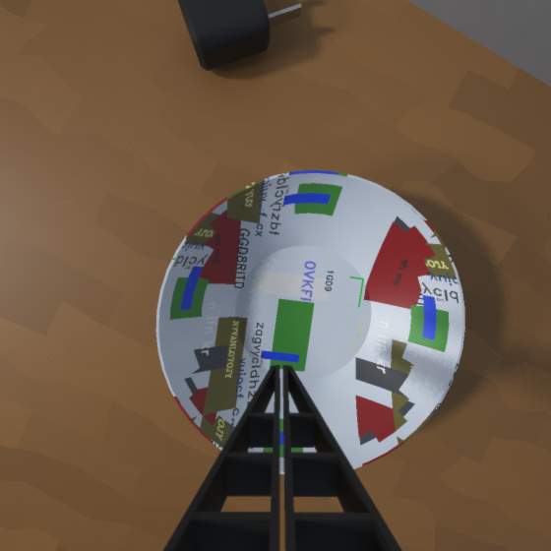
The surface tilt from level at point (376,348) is 43 degrees.
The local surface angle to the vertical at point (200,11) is 90 degrees.
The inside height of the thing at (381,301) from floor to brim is 3.1 cm.
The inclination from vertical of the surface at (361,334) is 89 degrees.
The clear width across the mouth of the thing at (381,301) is 12.4 cm.
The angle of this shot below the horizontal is 84 degrees.
